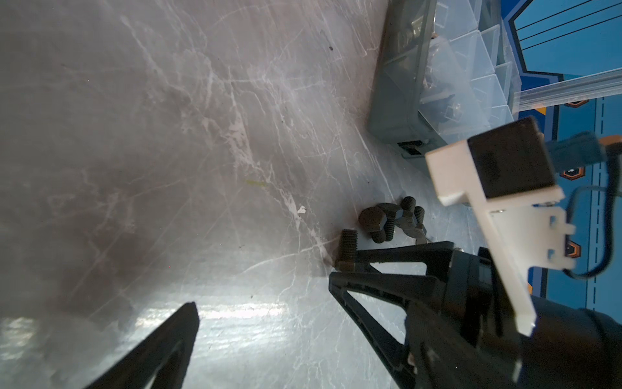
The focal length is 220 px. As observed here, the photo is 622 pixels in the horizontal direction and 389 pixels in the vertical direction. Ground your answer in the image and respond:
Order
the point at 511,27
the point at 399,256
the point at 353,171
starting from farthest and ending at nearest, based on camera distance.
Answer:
1. the point at 511,27
2. the point at 353,171
3. the point at 399,256

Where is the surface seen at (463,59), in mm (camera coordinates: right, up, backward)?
(162, 124, -220)

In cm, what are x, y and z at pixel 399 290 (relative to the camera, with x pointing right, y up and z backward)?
(5.6, -5.5, -12.7)

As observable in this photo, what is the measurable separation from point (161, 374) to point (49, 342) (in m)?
0.057

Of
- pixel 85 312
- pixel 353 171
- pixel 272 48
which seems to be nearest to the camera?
pixel 85 312

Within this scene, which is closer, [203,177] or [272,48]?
[203,177]

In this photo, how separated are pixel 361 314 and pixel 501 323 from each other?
0.256 feet

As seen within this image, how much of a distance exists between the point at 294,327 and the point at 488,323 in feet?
0.399

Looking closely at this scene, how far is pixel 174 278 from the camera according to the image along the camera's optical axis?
0.118m

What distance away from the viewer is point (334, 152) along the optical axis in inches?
7.34

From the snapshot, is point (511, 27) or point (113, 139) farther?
point (511, 27)

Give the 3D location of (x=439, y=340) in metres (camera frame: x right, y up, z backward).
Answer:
(0.047, -0.048, -0.074)

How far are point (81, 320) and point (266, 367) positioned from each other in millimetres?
112

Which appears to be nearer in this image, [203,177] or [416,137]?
[203,177]

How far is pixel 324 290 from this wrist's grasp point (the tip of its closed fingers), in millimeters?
99

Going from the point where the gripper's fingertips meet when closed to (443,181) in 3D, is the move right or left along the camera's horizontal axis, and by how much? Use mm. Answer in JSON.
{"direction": "right", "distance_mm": 75}

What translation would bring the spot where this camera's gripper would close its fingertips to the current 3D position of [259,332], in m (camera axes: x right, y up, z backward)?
(-0.029, -0.041, -0.056)

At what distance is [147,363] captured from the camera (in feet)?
0.212

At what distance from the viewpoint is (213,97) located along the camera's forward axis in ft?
0.415

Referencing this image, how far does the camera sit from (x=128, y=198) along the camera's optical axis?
0.105m

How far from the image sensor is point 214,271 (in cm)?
13.0

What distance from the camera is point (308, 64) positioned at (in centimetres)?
16.6

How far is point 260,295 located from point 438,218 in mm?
289

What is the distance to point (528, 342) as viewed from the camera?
10.6 cm

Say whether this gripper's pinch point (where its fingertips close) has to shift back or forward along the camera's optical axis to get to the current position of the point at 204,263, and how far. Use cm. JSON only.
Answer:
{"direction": "forward", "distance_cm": 3.3}

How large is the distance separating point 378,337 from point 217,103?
172mm

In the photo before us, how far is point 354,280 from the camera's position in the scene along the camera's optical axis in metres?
0.153
